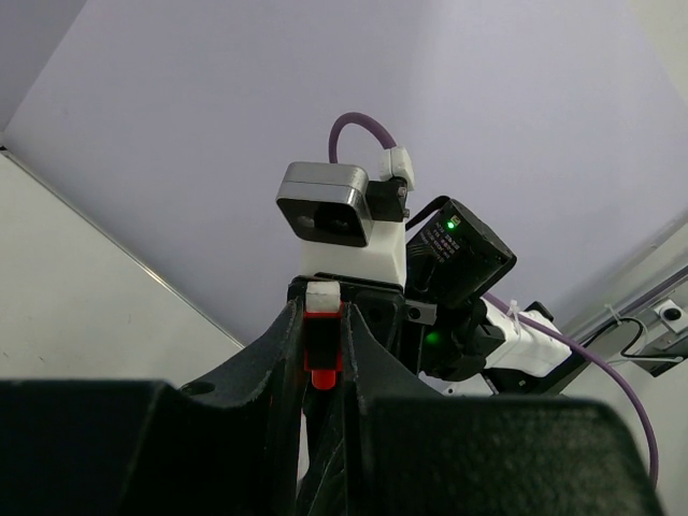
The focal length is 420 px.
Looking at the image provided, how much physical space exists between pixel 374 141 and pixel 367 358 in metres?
0.670

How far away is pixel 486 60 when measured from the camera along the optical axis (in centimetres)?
67.2

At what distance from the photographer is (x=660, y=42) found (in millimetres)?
660

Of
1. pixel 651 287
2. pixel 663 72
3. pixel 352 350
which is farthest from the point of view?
pixel 651 287

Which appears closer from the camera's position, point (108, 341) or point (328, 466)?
point (328, 466)

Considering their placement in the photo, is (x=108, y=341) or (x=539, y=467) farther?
(x=108, y=341)

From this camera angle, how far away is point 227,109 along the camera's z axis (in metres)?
0.706

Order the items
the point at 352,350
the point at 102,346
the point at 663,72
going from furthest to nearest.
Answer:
the point at 663,72
the point at 102,346
the point at 352,350

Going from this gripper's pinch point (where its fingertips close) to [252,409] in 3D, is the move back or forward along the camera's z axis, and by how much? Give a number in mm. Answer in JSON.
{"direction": "back", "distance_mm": 90}

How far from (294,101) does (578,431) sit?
73.1cm

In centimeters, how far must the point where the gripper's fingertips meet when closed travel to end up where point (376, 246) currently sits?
7.6

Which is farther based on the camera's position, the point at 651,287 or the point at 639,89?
the point at 651,287

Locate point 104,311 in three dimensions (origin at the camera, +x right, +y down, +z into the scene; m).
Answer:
(-0.352, 0.075, 0.618)

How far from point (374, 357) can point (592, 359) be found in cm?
41.0

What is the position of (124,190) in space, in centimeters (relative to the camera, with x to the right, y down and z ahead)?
(-39.6, -12.7, 75.8)

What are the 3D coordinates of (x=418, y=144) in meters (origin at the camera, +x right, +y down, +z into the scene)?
(0.131, -0.200, 0.723)

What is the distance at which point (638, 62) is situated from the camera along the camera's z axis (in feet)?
2.198

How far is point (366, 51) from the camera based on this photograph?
0.670m

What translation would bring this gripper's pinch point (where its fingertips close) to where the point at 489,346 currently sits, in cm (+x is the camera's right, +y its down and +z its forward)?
(12.9, 5.4, 20.1)

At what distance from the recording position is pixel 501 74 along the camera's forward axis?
26.74 inches

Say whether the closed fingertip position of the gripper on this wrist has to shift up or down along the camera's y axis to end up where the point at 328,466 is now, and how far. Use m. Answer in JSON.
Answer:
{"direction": "down", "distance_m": 0.069}

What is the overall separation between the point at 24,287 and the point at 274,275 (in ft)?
1.293

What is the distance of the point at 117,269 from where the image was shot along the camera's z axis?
70.0 centimetres

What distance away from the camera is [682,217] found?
76.4 centimetres

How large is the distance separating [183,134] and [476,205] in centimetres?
53.2

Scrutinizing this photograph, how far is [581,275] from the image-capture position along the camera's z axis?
0.810m

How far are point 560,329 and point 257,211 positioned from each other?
2.126 ft
